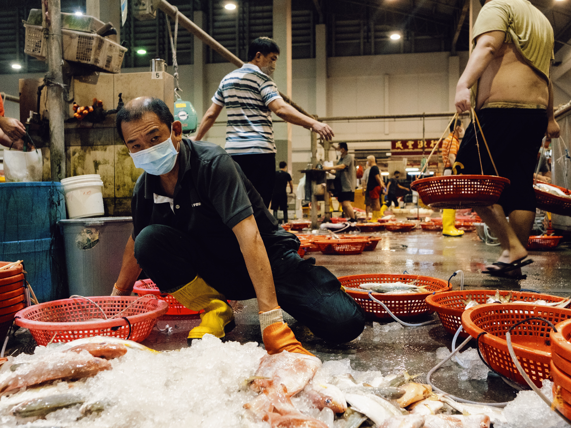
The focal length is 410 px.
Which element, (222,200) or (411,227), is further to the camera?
(411,227)

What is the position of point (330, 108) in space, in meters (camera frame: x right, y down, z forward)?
(2.22, -5.16, 19.79)

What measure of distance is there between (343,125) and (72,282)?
18.0 m

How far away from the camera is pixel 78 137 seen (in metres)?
3.96

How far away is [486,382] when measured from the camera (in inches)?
58.1

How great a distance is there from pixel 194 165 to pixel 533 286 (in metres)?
2.61

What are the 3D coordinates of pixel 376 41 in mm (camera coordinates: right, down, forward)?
(4459, -8472, 19878)

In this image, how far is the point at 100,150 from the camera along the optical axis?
3.95m

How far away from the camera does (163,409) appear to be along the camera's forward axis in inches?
42.7

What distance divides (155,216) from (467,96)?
7.36 ft

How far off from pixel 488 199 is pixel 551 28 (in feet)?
4.97

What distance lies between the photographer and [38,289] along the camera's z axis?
8.76ft

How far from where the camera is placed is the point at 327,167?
9772 millimetres

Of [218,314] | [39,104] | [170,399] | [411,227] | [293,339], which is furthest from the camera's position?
[411,227]

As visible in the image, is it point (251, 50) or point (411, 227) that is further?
point (411, 227)

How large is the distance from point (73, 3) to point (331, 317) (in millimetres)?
20056

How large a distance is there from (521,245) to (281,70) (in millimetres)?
11656

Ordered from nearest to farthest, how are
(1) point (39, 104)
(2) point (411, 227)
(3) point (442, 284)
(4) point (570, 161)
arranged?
(3) point (442, 284)
(1) point (39, 104)
(4) point (570, 161)
(2) point (411, 227)

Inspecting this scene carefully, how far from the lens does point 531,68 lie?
2924mm

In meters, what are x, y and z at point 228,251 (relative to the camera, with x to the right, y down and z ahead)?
(-0.28, 0.19, 1.99)

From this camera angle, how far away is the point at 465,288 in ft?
9.64

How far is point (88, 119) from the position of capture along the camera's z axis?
3.89 m

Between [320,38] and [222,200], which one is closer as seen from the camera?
[222,200]
